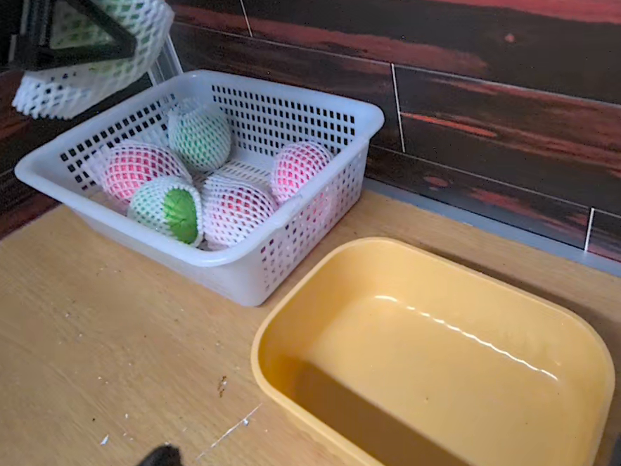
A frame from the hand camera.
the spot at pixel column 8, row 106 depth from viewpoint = 709 millimetres
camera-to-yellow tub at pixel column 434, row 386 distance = 379 millimetres
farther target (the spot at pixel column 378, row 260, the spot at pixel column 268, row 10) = the spot at pixel column 268, row 10
